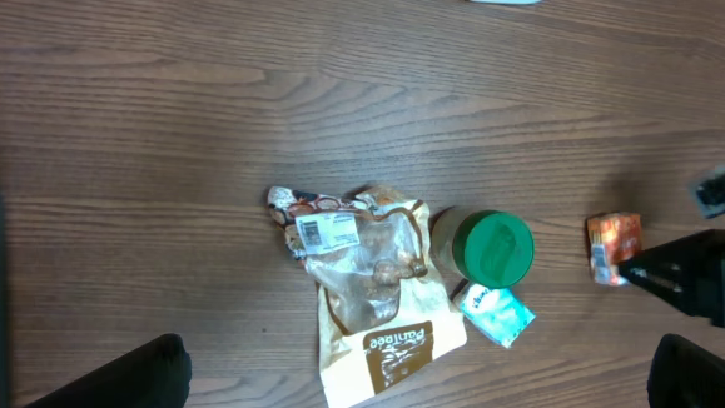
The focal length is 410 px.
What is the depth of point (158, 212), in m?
0.352
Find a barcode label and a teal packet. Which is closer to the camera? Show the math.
Barcode label: pixel (328, 233), depth ≈ 34.7 cm
Teal packet: pixel (498, 314), depth ≈ 40.8 cm
Compare the depths: 34.7 < 40.8
Closer to the camera: barcode label
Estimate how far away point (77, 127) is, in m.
0.332
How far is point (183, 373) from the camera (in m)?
0.093
